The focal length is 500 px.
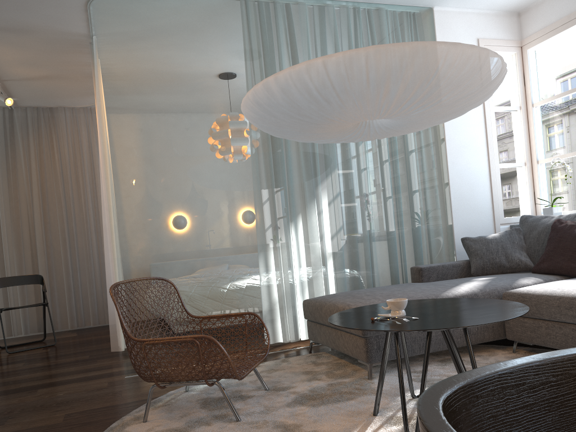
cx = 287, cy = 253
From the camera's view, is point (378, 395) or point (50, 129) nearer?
point (378, 395)

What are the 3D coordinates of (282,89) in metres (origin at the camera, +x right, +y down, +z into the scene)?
(-0.03, -0.78, 2.38)

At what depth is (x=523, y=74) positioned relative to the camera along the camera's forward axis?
4.71 meters

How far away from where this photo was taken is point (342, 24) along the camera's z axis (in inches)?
162

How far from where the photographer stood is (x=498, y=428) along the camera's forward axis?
511 millimetres

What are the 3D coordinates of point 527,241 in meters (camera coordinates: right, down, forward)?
(1.90, -0.09, 3.94)

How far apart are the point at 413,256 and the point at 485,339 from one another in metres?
1.29

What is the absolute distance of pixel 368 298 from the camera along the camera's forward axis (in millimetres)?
3185

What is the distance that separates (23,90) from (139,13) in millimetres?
2627

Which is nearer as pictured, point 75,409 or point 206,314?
point 75,409

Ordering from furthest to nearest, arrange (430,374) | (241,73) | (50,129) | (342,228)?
1. (50,129)
2. (342,228)
3. (241,73)
4. (430,374)

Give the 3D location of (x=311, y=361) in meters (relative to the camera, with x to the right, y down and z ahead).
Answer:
(0.16, 0.75, 3.42)

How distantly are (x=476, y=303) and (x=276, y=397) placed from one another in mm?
1148

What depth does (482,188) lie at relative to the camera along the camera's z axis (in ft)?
14.9

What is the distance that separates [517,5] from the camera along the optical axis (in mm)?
4525

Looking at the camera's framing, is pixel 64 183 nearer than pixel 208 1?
No

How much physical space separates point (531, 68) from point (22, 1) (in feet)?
72.9

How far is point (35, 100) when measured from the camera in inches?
229

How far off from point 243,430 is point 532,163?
3.88 m

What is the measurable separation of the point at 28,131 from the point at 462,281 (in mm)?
5277

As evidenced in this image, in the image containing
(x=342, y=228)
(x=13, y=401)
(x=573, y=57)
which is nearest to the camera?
(x=13, y=401)

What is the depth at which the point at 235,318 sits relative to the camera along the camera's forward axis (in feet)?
9.76

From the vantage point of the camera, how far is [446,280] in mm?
3825
